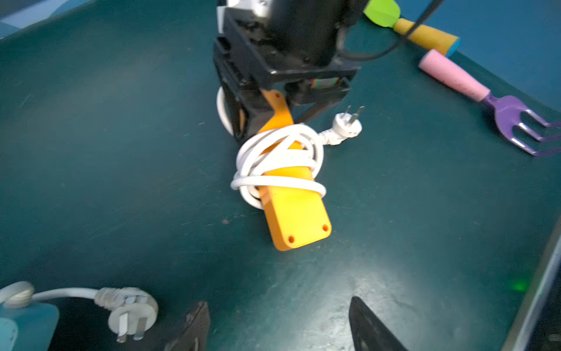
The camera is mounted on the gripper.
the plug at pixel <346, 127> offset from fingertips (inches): right by 3, up by 2, forward by 7
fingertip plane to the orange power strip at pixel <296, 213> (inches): 3
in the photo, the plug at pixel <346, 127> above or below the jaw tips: above
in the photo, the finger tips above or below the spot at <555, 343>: above
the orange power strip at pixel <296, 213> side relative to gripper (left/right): right
